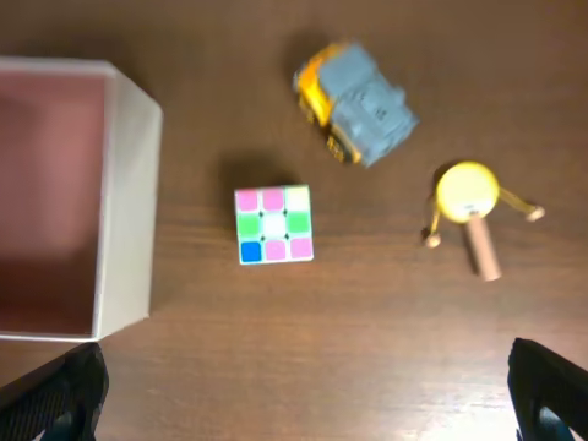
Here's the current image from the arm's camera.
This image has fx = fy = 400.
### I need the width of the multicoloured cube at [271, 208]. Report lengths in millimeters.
roughly 56 mm

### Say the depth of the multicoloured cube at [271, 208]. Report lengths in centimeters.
30.3 cm.

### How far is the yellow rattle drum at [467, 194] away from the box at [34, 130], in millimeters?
Best guess: 398 mm.

